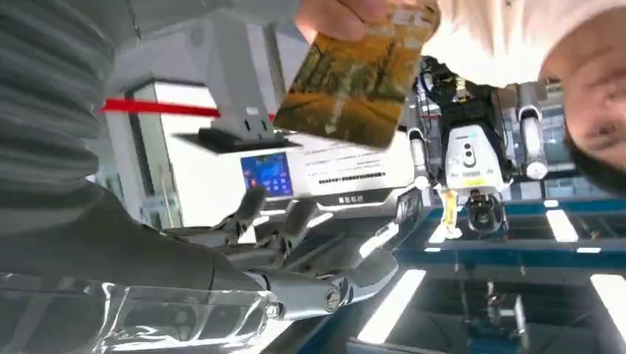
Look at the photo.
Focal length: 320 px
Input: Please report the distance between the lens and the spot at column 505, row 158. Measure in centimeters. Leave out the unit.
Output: 157
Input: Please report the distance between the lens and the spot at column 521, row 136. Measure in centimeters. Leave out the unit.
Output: 156
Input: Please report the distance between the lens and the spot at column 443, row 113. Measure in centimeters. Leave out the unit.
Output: 178
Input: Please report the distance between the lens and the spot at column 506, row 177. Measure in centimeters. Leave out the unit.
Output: 155
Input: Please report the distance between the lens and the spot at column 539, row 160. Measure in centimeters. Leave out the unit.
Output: 148
